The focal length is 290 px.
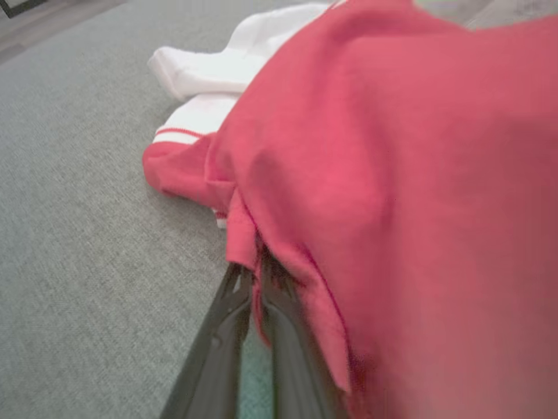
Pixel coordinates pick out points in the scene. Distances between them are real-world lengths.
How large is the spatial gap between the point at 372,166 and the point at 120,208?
0.424 feet

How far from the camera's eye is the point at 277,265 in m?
0.091

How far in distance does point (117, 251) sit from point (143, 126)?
9.5 centimetres

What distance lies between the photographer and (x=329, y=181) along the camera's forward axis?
8.8 cm

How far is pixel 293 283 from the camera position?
8.7cm

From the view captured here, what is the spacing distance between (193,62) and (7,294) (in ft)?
0.540

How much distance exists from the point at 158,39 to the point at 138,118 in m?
0.122

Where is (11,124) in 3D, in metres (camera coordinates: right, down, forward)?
(-0.214, -0.069, 0.212)

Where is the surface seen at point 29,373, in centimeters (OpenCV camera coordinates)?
(-10.7, 7.0, 10.6)

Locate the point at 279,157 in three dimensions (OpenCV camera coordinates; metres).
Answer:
(0.000, -0.016, 0.090)

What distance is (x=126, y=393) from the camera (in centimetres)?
9.9

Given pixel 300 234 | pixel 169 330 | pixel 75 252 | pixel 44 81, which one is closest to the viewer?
pixel 300 234

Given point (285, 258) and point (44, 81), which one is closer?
point (285, 258)

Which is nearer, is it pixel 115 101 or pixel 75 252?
pixel 75 252

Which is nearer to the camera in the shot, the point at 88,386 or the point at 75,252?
the point at 88,386

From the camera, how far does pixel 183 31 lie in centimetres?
27.6

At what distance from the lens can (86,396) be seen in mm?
99

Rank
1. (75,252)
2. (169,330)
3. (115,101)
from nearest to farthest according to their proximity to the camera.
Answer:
(169,330) < (75,252) < (115,101)

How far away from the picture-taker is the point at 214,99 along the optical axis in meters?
0.173

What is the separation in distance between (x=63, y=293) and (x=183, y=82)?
135 millimetres

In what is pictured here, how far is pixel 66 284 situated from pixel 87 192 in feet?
0.189

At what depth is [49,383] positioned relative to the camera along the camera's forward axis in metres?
0.103

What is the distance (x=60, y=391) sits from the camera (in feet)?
0.332
